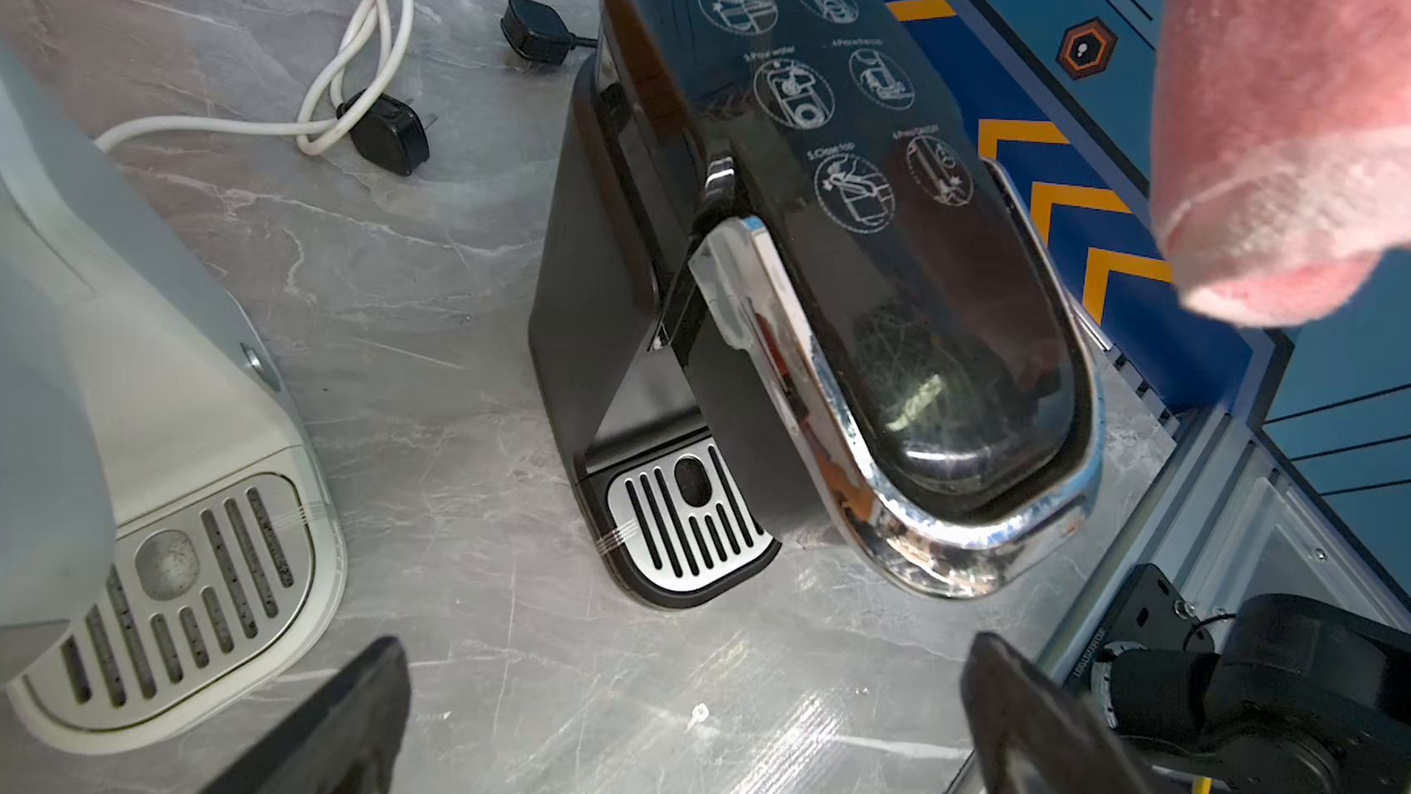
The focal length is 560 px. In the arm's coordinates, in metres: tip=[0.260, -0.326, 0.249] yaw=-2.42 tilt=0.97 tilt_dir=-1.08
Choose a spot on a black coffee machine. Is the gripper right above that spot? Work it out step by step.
Black coffee machine: pixel (804, 339)
Going straight down, the gripper lands at: (548, 655)
Offset right in the image ≈ 0.027 m
Offset up in the image ≈ 0.061 m
Image right, in the arm's axes = (cos(yaw), sin(yaw)) = (cos(-2.42), sin(-2.42)) = (-0.751, -0.661)
Image up, in the arm's axes = (-sin(yaw), cos(yaw)) = (0.661, -0.751)
Move = offset right × image right + offset up × image up = 0.027 × (-0.751, -0.661) + 0.061 × (0.661, -0.751) = (0.020, -0.064) m
Target = tip + move = (0.260, -0.326) + (0.020, -0.064) = (0.280, -0.390) m
Distance to move = √(0.020² + (-0.064)²) = 0.067 m
Lined up (within 0.02 m)? 0.067 ≥ 0.02, so no
